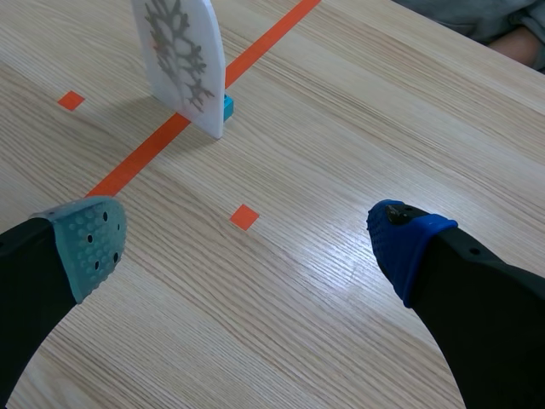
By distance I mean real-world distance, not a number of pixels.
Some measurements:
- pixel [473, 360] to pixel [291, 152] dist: 281 mm
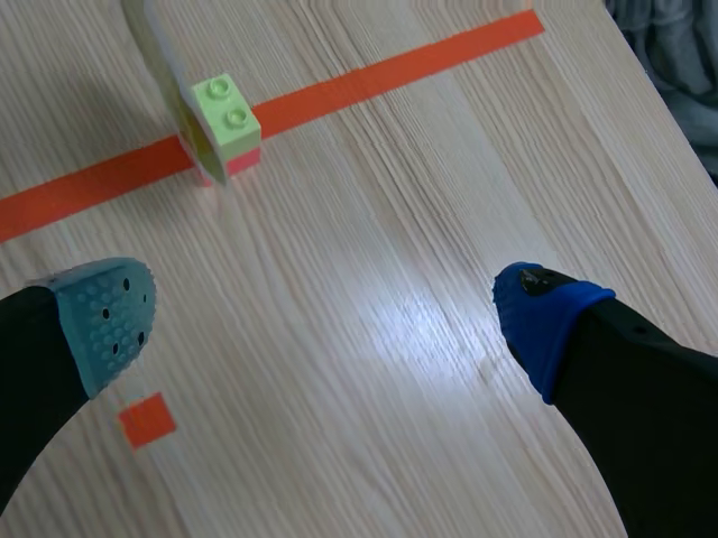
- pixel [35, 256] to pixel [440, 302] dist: 206 mm
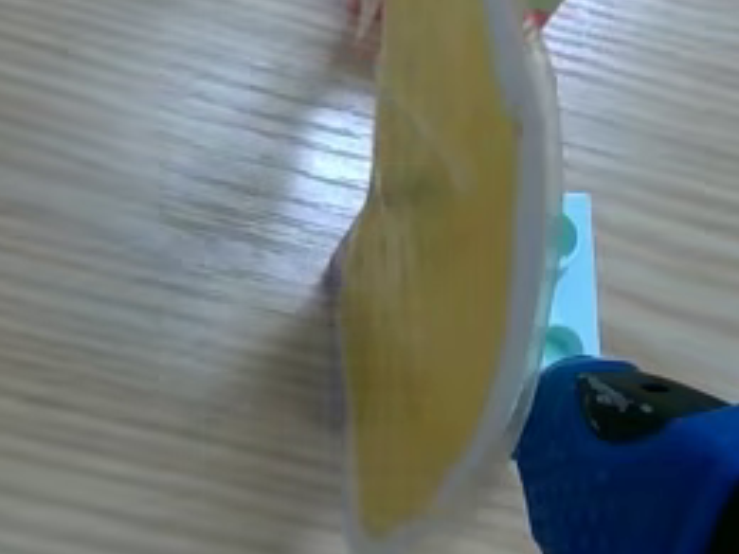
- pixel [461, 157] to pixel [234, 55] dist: 109 mm
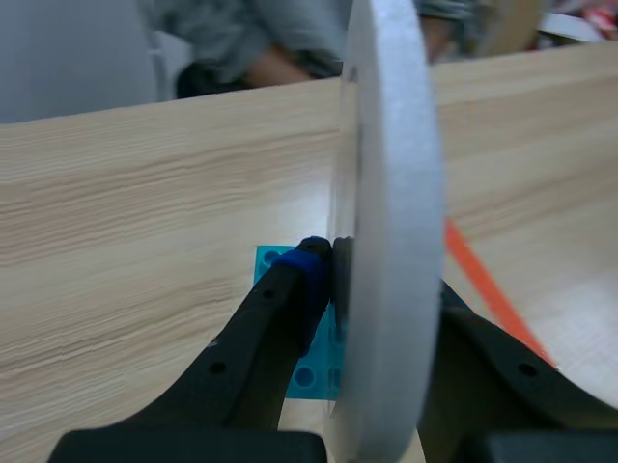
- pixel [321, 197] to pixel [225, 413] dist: 264 mm
